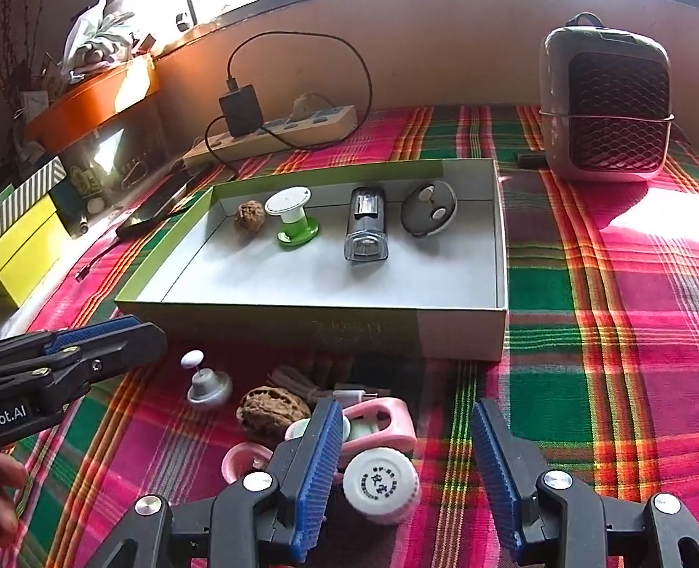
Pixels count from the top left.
Find the depth of the surface at [424, 177].

26.4cm.

Find the depth of the surface at [100, 357].

13.0cm.

Find the depth of the surface at [362, 489].

11.8cm.

